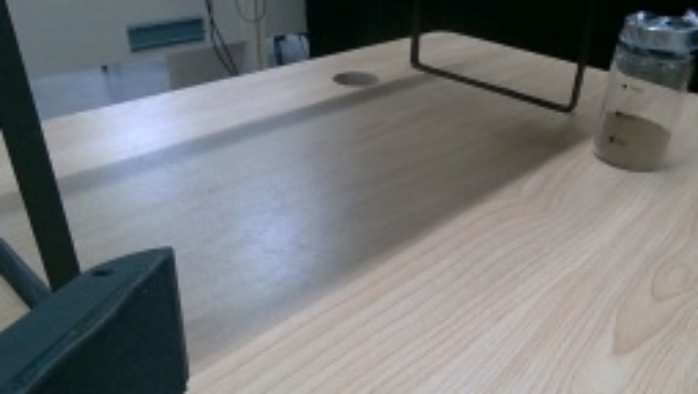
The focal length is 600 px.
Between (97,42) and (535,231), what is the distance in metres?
1.50

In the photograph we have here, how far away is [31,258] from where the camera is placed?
391 millimetres

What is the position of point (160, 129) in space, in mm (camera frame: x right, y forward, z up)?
(-177, 590, 63)

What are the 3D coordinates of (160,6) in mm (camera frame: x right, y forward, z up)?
(-505, 1697, 512)

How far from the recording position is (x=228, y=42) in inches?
73.13

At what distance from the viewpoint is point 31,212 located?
251 millimetres

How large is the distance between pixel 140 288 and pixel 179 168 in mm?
448

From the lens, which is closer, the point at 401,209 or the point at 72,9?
the point at 401,209

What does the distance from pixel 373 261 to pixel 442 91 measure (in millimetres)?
363

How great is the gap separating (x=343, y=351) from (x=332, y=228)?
0.13m

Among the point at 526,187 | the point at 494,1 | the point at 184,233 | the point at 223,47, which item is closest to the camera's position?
the point at 184,233

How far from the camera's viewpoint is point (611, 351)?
1.000 feet

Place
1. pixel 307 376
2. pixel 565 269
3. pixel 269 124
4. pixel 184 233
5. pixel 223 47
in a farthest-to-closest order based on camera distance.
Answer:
1. pixel 223 47
2. pixel 269 124
3. pixel 184 233
4. pixel 565 269
5. pixel 307 376

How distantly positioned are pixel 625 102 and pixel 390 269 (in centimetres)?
26.8

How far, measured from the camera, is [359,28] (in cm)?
169.3

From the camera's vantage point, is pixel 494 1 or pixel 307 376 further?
pixel 494 1

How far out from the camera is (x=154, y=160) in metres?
0.53

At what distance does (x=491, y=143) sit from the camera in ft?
1.84

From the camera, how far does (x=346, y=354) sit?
309 mm

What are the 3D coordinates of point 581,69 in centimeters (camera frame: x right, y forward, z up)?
(25.5, 63.9, 13.9)

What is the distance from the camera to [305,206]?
1.490 ft

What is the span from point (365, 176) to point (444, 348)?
214 millimetres
